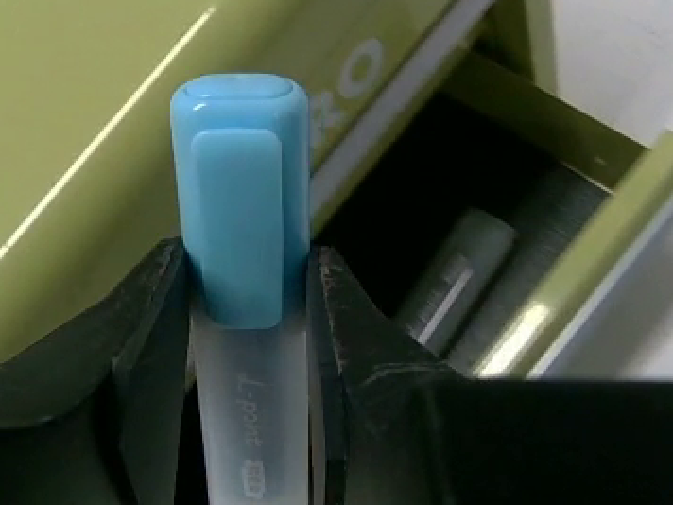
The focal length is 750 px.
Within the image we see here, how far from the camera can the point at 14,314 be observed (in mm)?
157

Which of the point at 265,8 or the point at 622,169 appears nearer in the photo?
the point at 265,8

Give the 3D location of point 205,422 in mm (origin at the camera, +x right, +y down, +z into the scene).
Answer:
(-27, 35, 155)

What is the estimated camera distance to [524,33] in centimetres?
26.7

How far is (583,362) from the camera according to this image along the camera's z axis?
0.311 metres

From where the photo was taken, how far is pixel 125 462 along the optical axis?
8.0 centimetres

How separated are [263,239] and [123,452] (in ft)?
0.191

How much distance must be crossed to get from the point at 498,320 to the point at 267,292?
19.3cm

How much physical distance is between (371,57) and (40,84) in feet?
0.284

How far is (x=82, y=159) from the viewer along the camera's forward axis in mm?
157

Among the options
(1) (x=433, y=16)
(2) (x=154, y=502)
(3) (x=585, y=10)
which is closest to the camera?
(2) (x=154, y=502)

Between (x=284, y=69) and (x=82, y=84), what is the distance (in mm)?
47

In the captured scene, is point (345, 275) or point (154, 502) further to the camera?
point (345, 275)

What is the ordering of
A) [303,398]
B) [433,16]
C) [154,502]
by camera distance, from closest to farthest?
[154,502] → [303,398] → [433,16]

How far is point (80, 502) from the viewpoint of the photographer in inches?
2.53

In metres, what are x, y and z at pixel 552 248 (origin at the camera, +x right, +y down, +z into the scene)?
(0.087, -0.002, 0.309)

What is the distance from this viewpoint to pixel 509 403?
3.5 cm

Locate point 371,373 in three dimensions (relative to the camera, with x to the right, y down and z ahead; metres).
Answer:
(0.004, 0.013, 0.085)

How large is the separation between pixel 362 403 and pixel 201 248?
66 mm

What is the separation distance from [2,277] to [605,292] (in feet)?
0.595

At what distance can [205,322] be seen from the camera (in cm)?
14.1

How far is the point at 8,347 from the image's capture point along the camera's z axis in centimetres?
15.9

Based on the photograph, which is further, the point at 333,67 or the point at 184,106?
the point at 333,67
